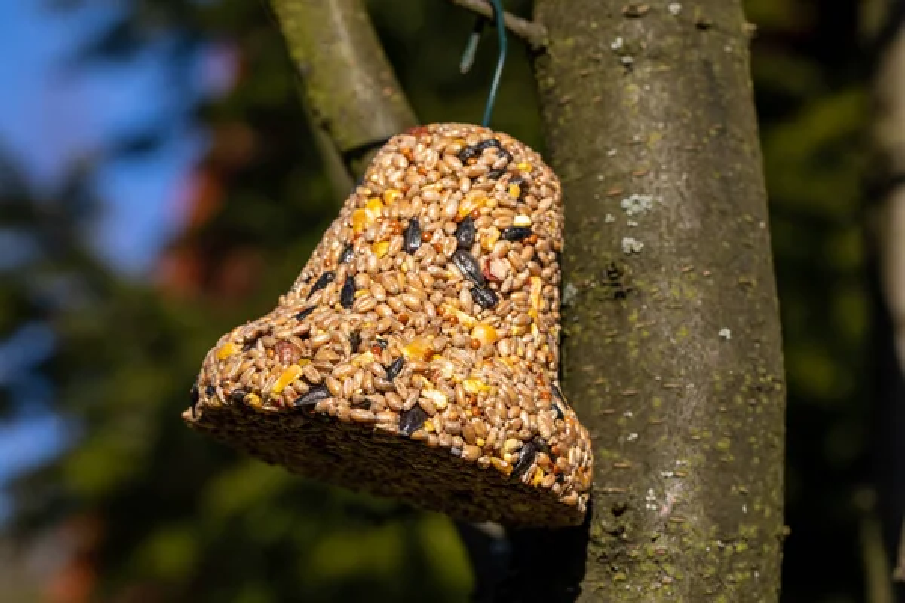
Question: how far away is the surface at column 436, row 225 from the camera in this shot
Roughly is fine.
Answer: about 49 cm

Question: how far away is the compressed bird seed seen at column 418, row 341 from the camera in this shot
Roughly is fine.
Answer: about 47 cm

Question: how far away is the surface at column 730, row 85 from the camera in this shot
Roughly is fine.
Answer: about 55 cm

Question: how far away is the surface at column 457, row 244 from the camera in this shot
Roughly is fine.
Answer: about 49 cm

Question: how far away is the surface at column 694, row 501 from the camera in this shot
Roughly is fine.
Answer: about 51 cm

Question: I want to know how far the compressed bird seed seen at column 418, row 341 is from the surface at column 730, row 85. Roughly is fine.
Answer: about 14 cm

